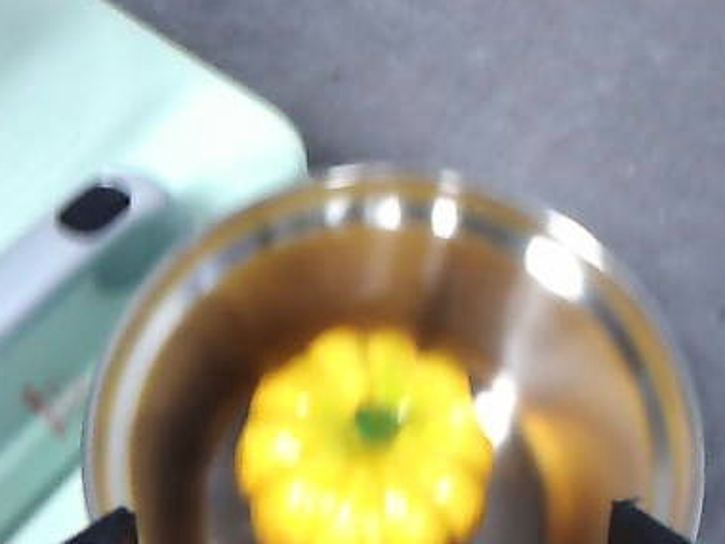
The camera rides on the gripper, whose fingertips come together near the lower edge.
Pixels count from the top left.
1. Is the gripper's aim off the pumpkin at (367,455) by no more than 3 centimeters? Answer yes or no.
no
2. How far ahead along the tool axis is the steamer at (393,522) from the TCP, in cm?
10.5
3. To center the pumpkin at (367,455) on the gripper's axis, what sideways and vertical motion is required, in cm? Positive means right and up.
(-0.2, -5.3)
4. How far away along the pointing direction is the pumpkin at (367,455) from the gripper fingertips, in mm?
116
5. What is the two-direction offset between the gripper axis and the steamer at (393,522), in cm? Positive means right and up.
(0.6, -6.9)
